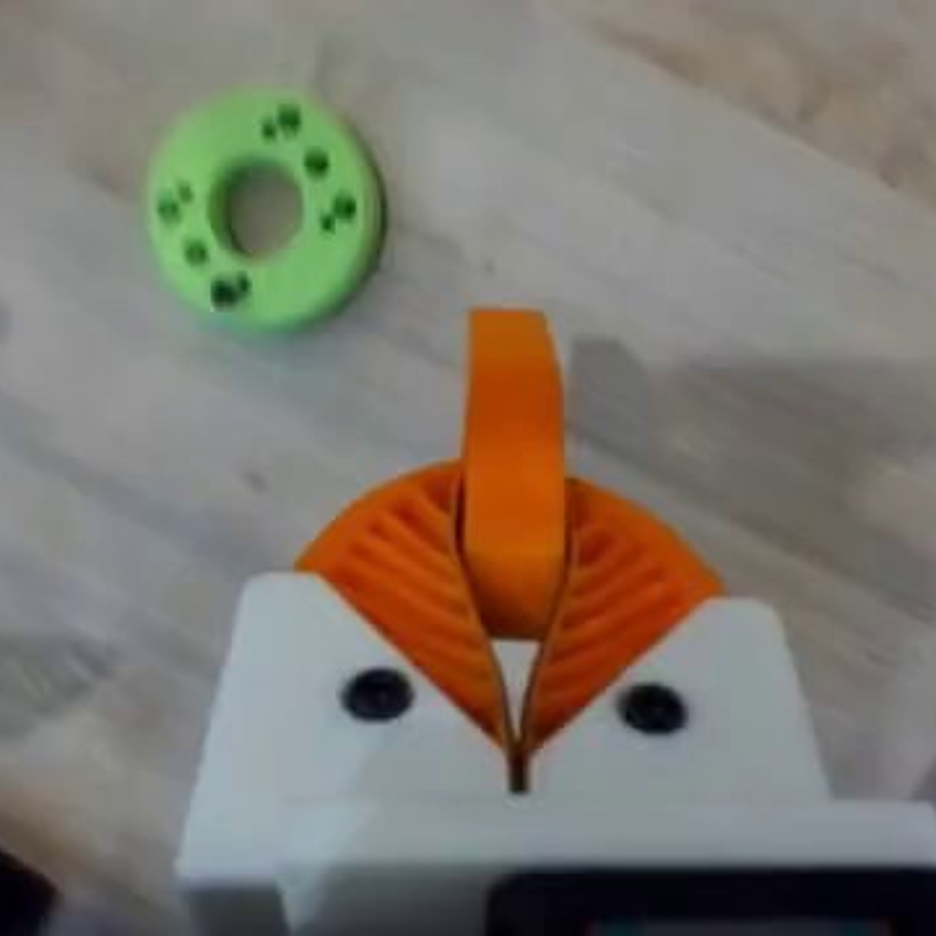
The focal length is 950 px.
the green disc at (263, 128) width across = 9.0 cm
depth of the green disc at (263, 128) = 35.9 cm
